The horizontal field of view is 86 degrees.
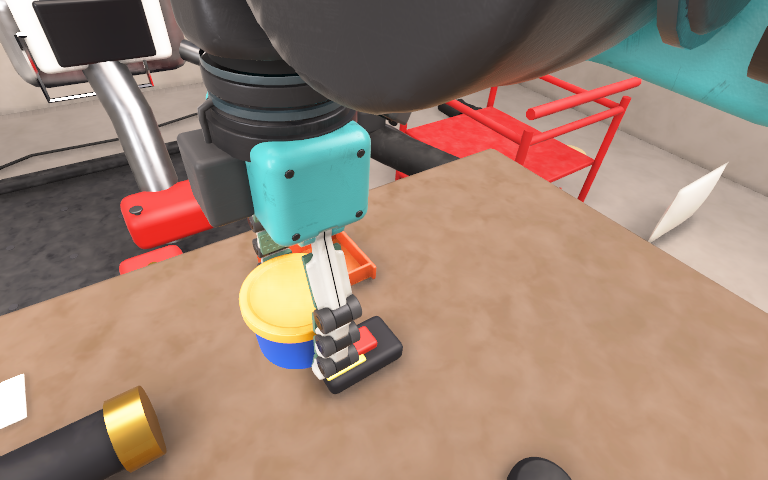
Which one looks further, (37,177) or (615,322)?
(37,177)

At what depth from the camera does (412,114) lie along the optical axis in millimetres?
2848

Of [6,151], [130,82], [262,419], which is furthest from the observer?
[6,151]

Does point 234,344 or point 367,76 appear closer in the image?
point 367,76

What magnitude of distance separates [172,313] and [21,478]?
226mm

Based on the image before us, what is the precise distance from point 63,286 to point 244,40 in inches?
63.61

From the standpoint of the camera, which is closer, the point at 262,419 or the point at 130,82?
the point at 262,419

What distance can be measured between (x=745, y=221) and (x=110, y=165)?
3082 millimetres

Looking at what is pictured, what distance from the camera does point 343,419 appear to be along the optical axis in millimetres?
450

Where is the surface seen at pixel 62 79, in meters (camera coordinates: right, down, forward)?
(-0.956, -0.478, 1.235)

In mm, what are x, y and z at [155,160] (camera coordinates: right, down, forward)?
(-716, -249, 1301)

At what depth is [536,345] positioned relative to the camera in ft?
1.760

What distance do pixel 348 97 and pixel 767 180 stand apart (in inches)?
120.62

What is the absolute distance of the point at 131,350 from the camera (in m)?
0.499

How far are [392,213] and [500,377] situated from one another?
0.336 meters

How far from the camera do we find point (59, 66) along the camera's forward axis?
3.876 ft

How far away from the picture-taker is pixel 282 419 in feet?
1.465

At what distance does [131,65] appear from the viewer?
51.61 inches

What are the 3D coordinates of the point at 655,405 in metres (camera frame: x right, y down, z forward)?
(0.316, 0.192, 0.483)

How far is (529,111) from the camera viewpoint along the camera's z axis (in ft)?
4.473

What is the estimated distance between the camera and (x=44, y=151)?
2197 millimetres

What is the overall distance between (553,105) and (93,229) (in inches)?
68.74

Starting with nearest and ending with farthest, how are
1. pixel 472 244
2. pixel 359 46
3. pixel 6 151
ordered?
pixel 359 46 → pixel 472 244 → pixel 6 151
